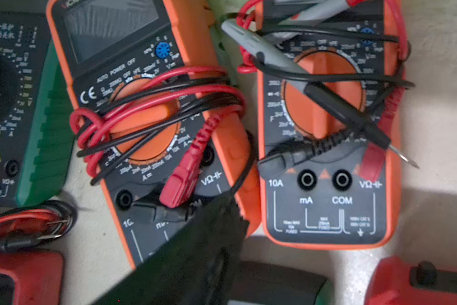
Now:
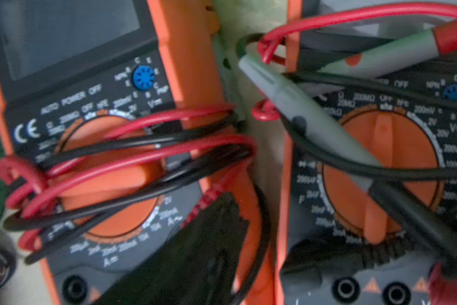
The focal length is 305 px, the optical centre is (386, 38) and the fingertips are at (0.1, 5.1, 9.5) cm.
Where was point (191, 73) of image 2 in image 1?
[194, 45]
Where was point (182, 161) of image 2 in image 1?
[190, 101]
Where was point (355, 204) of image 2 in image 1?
[306, 115]
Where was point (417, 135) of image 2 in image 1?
[344, 64]
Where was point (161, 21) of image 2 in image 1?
[172, 10]
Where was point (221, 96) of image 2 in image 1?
[216, 62]
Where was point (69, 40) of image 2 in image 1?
[113, 32]
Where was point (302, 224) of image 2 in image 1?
[274, 135]
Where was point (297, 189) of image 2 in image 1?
[268, 112]
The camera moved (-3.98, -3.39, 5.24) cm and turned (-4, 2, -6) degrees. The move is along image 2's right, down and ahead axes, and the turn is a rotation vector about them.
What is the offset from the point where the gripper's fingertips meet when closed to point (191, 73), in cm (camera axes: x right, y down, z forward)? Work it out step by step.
Match in image 1: (194, 45)
Lens distortion: small
Without the rotation = (194, 45) rotated by (4, -2, 6) degrees = (180, 2)
Shift in y = 2 - 73 = -71 px
Pixels from centre = 2 - 38 = -36 px
Depth = (focal length * move down - pixels from centre * move ahead) / shift = (305 * (-3.39) - (-36) * 5.24) / (-71) = (-1033.95 - (-188.64)) / (-71) = -845.31 / (-71) = 11.9 cm
Right of the camera = (x - centre x) * depth / focal length = (191 - 386) * 11.9 / 305 = -7.6 cm
Down from the camera = (y - centre y) * depth / focal length = (73 - 38) * 11.9 / 305 = 1.4 cm
From the fingertips = (right, down, depth) - fingertips = (-7.6, 1.4, 11.9) - (0.1, 5.1, 9.5) = (-7.7, -3.7, 2.4) cm
If I closed now, would that point be between the fingertips? no
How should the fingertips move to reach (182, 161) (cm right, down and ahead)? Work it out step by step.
Match in image 1: (190, 101)
Lens distortion: small
Without the rotation = (190, 101) rotated by (4, -2, 6) degrees = (172, 59)
Shift in y = 59 - 161 = -102 px
Pixels from centre = 59 - 38 = 21 px
Depth = (focal length * move down - pixels from centre * move ahead) / shift = (305 * (-3.39) - 21 * 5.24) / (-102) = (-1033.95 - 110.04) / (-102) = -1143.99 / (-102) = 11.2 cm
Right of the camera: about -7.5 cm
Down from the camera: about 4.2 cm
From the fingertips = (right, down, depth) - fingertips = (-7.5, 4.2, 11.2) - (0.1, 5.1, 9.5) = (-7.6, -0.9, 1.7) cm
If I closed now, would that point be between the fingertips? no
